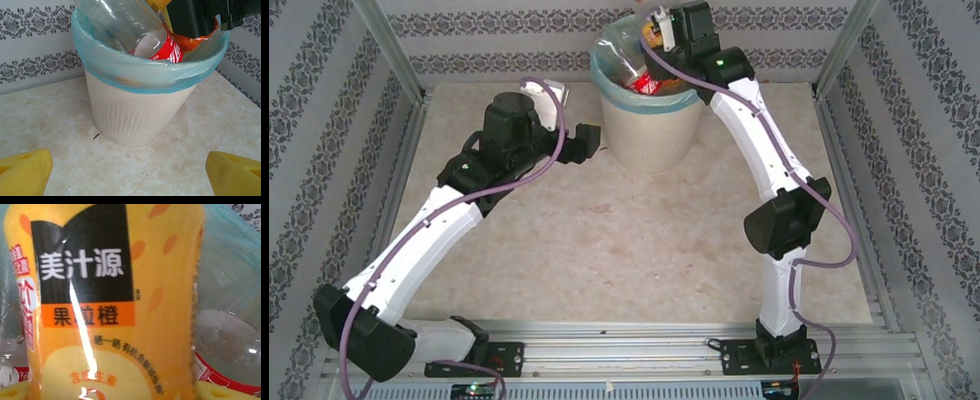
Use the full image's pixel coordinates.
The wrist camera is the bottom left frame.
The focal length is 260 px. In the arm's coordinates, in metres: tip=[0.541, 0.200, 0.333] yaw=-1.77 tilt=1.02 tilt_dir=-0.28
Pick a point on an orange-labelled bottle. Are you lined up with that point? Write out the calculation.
Orange-labelled bottle: pixel (107, 306)
Where the gripper would land, going straight down: (115, 393)
Gap right in the picture ≈ -0.007 m
Gap up in the picture ≈ 0.011 m
Picture right, in the arm's axes = (cos(yaw), sin(yaw)) = (cos(-1.77), sin(-1.77)) = (-0.198, -0.980)
Picture up, in the arm's axes = (-sin(yaw), cos(yaw)) = (0.980, -0.198)
Move = gap right × picture right + gap up × picture up = -0.007 × (-0.198, -0.980) + 0.011 × (0.980, -0.198) = (0.012, 0.005) m
New position = tip + move = (0.541, 0.200) + (0.012, 0.005) = (0.553, 0.205) m
Distance to move = √(0.012² + 0.005²) = 0.013 m
Lined up (within 0.02 m)? 0.013 < 0.02, so yes
